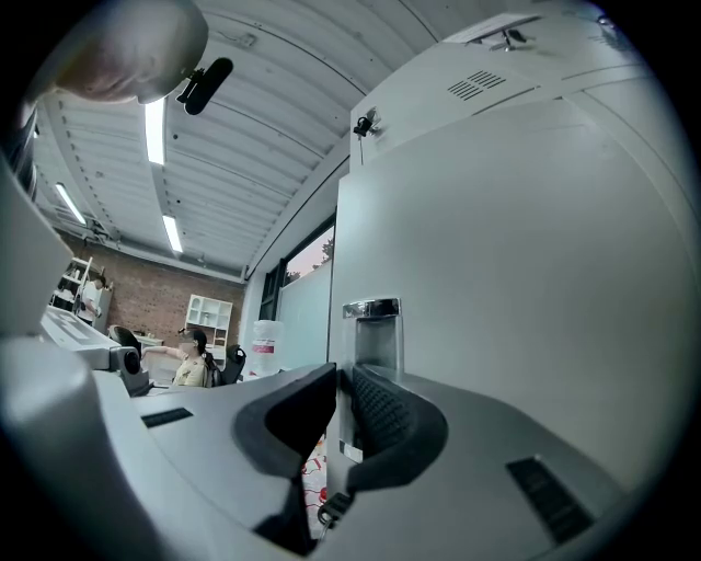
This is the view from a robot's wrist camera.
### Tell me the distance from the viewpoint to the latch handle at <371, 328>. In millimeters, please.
It's roughly 113mm from the lens.

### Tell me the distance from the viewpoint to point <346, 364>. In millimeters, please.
It's roughly 109mm from the lens.

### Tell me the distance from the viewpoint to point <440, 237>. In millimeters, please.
It's roughly 103mm from the lens.

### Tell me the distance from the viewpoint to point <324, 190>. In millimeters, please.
It's roughly 1537mm from the lens.

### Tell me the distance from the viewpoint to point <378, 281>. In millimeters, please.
It's roughly 120mm from the lens.

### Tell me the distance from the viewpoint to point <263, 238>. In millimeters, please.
It's roughly 2723mm from the lens.

